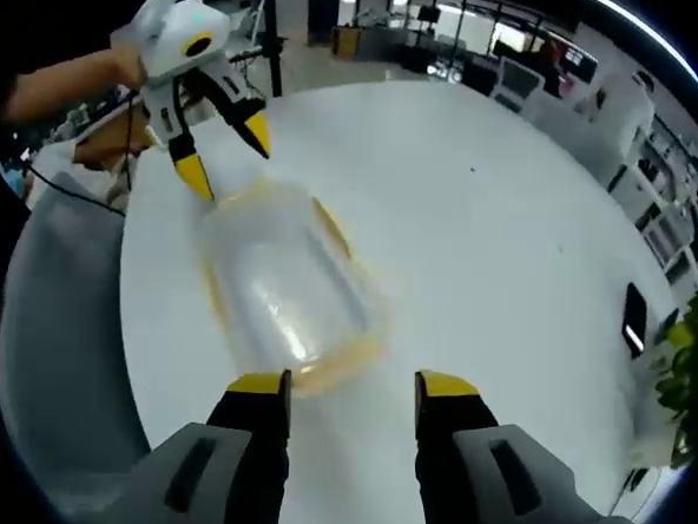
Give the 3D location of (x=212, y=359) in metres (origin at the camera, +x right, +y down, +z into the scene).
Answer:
(-0.130, 0.093, 0.200)

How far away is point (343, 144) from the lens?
1.301ft

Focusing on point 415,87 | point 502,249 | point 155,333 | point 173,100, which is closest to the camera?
point 173,100

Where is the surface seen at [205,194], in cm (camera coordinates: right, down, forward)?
(-12.4, -5.9, 18.6)

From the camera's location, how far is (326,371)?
7.96 inches

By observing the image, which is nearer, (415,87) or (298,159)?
(298,159)

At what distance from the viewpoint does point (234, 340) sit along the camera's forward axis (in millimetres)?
212

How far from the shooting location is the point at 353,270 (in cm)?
26.0

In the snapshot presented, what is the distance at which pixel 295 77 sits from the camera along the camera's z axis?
2.890 meters

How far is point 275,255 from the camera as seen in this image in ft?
0.875

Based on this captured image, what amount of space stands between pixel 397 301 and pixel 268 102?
1.945 feet

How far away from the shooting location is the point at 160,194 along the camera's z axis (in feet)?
1.075

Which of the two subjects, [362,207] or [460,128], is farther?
[460,128]

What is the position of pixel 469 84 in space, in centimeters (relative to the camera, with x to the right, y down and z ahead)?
(206.7, -304.3, 311.0)

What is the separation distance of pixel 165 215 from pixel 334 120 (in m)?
0.362

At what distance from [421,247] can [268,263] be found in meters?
0.173

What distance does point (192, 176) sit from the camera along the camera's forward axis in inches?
6.85

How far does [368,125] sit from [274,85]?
535mm

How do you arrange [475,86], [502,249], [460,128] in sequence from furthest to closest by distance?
[475,86] → [460,128] → [502,249]

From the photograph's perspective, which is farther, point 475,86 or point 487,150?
point 475,86

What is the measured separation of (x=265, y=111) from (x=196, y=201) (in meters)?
0.316

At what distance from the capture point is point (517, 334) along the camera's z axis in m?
0.221

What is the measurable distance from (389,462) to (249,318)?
18.6 centimetres
